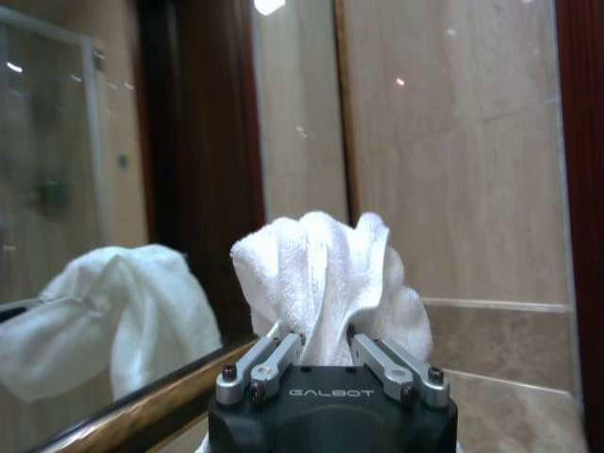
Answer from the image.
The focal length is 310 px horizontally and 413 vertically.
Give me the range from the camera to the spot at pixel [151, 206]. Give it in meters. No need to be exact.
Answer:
1.4 m.
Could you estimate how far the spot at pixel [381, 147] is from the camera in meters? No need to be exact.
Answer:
0.8 m.
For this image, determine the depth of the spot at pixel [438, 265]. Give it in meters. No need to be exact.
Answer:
0.7 m.
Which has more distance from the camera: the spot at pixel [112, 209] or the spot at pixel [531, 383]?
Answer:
The spot at pixel [112, 209].
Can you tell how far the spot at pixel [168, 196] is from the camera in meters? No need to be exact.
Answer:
1.4 m.
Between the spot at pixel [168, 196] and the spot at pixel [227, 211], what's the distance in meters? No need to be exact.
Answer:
0.4 m.
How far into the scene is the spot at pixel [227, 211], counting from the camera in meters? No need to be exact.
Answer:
1.2 m.
